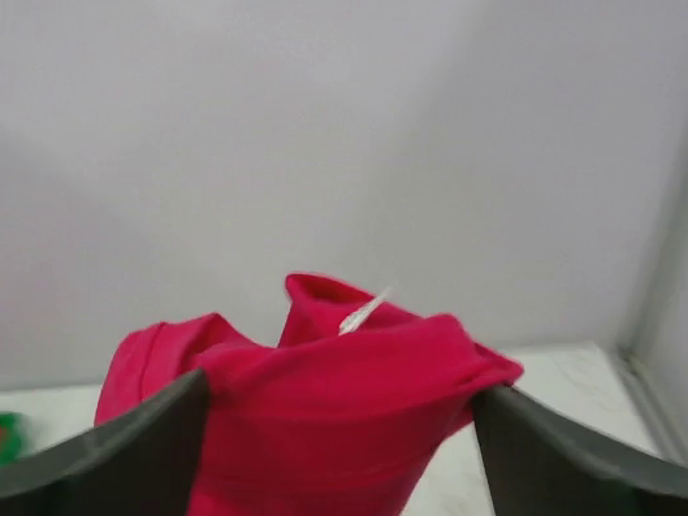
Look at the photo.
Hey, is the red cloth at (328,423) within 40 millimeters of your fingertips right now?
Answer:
yes
